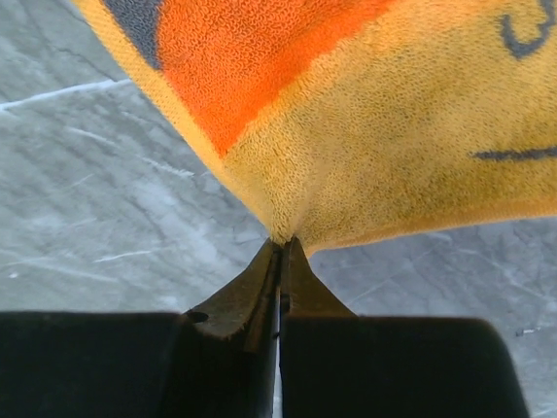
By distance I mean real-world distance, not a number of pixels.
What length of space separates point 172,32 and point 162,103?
0.023 m

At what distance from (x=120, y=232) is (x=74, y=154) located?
40 mm

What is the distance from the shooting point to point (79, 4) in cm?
10.7

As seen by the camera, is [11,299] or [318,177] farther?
[11,299]

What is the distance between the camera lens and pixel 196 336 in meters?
0.040

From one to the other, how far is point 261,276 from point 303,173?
0.045m

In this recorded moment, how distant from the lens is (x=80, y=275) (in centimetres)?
19.0

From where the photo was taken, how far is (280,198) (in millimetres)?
137

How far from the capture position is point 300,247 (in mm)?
133

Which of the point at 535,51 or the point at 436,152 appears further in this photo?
the point at 436,152

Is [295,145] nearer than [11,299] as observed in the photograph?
Yes

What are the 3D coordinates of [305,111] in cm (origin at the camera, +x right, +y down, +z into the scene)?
(0.9, -3.1, 12.1)

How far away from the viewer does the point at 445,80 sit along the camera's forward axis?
0.110 metres

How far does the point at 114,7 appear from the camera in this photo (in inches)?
4.19

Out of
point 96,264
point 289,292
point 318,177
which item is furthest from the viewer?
point 96,264

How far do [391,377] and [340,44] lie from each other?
99 millimetres

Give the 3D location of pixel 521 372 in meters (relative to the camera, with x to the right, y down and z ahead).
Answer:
(0.139, 0.094, 0.213)

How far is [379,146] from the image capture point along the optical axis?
12.6cm

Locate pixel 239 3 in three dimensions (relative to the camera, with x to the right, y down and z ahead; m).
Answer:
(-0.010, -0.056, 0.102)

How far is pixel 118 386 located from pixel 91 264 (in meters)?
0.171

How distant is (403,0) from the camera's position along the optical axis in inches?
3.89

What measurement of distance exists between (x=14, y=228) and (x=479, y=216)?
195 mm

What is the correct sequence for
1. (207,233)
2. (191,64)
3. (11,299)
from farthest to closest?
1. (11,299)
2. (207,233)
3. (191,64)
